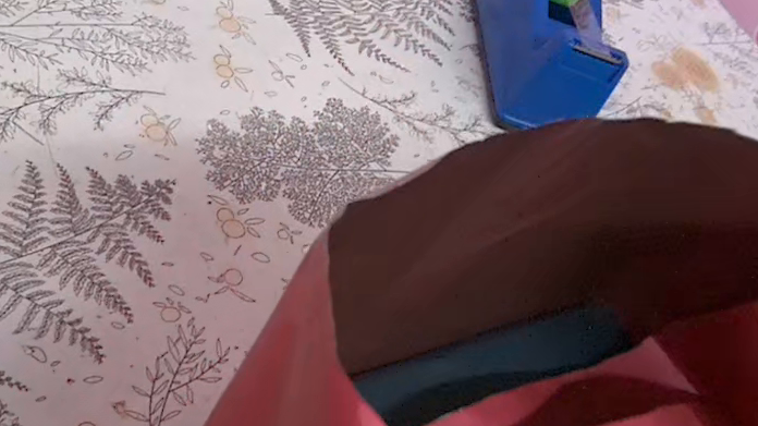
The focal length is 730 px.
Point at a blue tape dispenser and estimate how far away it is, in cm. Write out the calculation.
Pixel: (553, 68)
Opposite edges: (478, 24), (600, 0)
Size in the image = sqrt((600 - 478)**2 + (24 - 0)**2) = 124 px
Actual size ~ 7.7 cm
Distance = focal length * actual size / size in the image = 730 * 7.7 / 124 = 45.3 cm
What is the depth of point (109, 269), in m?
0.306
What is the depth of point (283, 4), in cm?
45.8
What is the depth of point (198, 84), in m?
0.390
